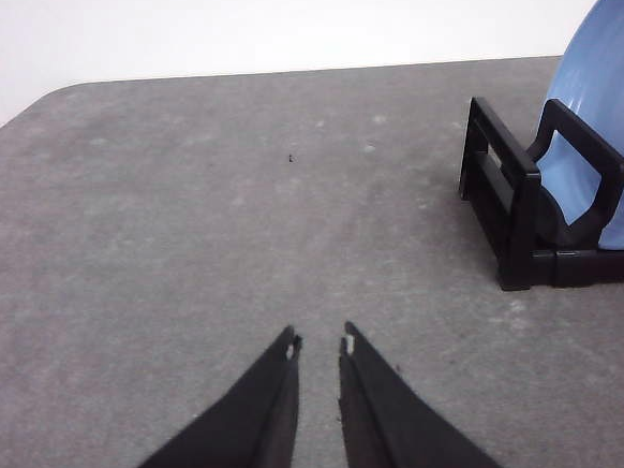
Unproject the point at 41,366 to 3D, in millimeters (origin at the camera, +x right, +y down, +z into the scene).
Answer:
(-151, 74, 277)

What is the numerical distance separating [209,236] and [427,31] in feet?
1.56

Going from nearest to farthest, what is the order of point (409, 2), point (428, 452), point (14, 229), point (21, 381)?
point (428, 452) → point (21, 381) → point (14, 229) → point (409, 2)

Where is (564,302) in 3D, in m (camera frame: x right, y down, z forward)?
(0.149, 0.040, 0.288)

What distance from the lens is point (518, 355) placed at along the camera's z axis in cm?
25.8

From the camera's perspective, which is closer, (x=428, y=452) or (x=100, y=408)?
(x=428, y=452)

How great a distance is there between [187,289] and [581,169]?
0.961 feet

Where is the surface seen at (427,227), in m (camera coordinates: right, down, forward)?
(0.086, -0.005, 0.361)

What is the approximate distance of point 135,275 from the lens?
13.34 inches

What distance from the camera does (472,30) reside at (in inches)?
26.27

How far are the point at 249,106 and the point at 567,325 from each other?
0.44 metres

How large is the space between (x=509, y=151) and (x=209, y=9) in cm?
52.1

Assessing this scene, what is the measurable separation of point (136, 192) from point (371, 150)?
0.728ft

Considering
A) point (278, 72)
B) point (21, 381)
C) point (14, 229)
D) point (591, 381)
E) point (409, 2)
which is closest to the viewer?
point (591, 381)

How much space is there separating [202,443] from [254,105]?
559 mm

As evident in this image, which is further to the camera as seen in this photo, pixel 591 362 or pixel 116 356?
pixel 116 356

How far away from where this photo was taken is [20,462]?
0.23 m

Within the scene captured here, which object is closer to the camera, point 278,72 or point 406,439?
point 406,439

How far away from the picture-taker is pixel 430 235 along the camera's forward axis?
352 millimetres

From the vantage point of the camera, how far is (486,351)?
262 millimetres

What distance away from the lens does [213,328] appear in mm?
290

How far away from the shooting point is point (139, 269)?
0.34m

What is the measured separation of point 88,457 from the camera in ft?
0.75
